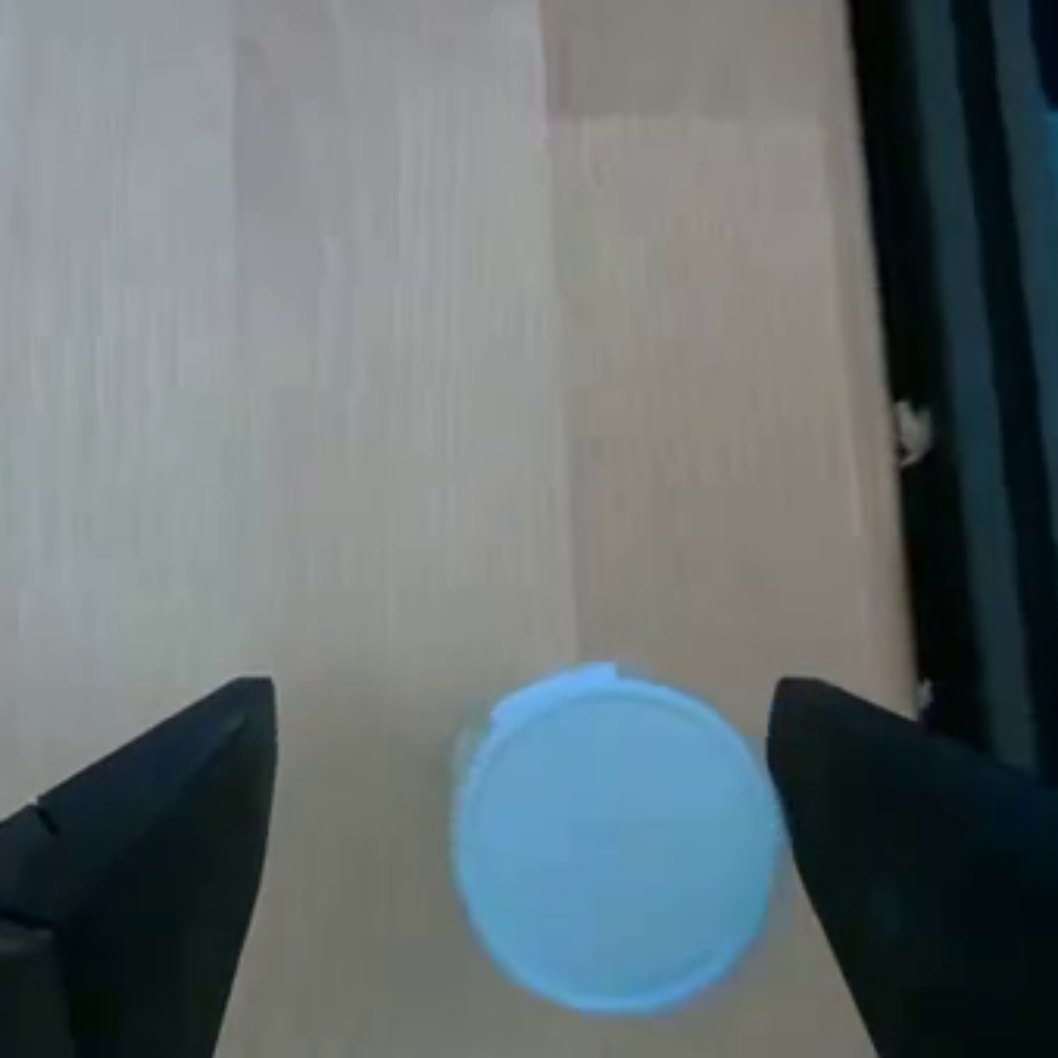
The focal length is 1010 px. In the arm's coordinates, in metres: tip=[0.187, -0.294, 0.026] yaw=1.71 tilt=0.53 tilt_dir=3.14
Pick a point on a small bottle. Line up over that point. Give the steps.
Small bottle: pixel (622, 844)
Spot straight below the gripper: (521, 735)
Error right in the picture ≈ 0.003 m
Error up in the picture ≈ -0.009 m
Picture right, in the arm's axes = (cos(yaw), sin(yaw)) = (cos(1.71), sin(1.71)) = (-0.139, 0.990)
Picture up, in the arm's axes = (-sin(yaw), cos(yaw)) = (-0.990, -0.139)
Move = error right * picture right + error up * picture up = 0.003 * (-0.139, 0.990) + (-0.009) * (-0.990, -0.139) = (0.008, 0.004) m
Target = tip + move = (0.187, -0.294) + (0.008, 0.004) = (0.195, -0.290) m
Length of the move = sqrt(0.008^2 + 0.004^2) = 0.009 m
Lined up before the move (within 0.02 m)? 0.009 < 0.02, so yes
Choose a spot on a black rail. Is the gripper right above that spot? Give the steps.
Black rail: pixel (972, 360)
Spot straight below the gripper: (521, 735)
Error right in the picture ≈ 0.072 m
Error up in the picture ≈ 0.055 m
Picture right, in the arm's axes = (cos(yaw), sin(yaw)) = (cos(1.71), sin(1.71)) = (-0.139, 0.990)
Picture up, in the arm's axes = (-sin(yaw), cos(yaw)) = (-0.990, -0.139)
Move = error right * picture right + error up * picture up = 0.072 * (-0.139, 0.990) + 0.055 * (-0.990, -0.139) = (-0.064, 0.064) m
Target = tip + move = (0.187, -0.294) + (-0.064, 0.064) = (0.123, -0.230) m
Length of the move = sqrt((-0.064)^2 + 0.064^2) = 0.091 m
Lined up (within 0.02 m)? 0.091 >= 0.02, so no
